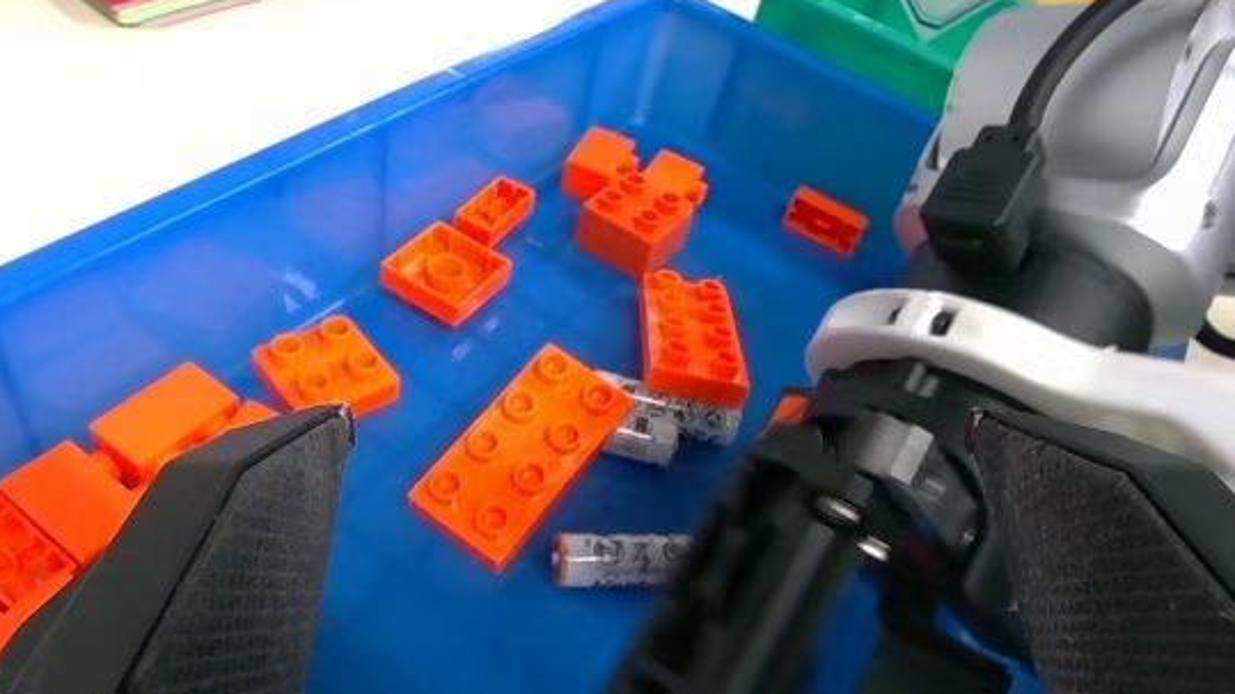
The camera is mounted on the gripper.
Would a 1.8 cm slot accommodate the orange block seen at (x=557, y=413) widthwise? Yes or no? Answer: No.
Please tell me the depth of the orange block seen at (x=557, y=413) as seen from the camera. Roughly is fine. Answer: 25 cm.
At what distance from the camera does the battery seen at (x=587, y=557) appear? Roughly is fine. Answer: 22 cm.
